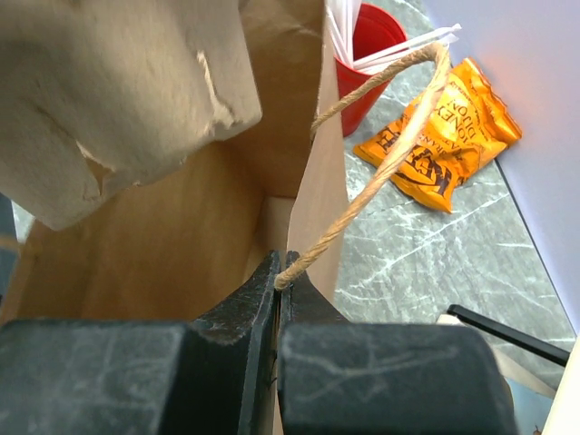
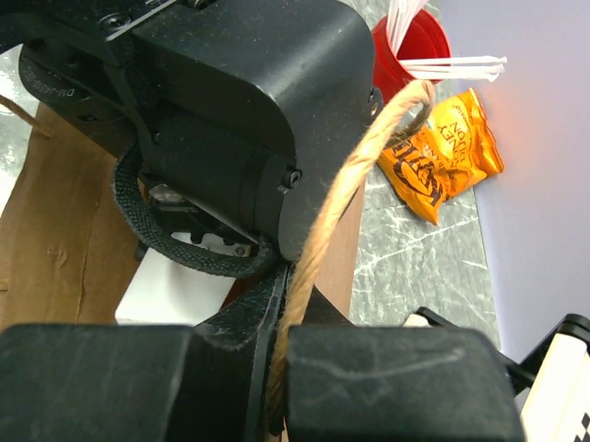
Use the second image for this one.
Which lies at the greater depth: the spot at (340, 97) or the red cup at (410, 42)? The red cup at (410, 42)
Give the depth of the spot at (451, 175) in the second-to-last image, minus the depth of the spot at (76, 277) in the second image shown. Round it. 33 cm
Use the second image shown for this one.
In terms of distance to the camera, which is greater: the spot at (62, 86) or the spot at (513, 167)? The spot at (513, 167)
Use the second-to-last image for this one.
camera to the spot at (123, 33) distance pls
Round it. 7 cm
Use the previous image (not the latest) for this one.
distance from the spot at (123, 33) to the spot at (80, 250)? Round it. 15 cm
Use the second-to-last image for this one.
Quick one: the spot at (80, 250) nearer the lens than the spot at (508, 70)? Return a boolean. True
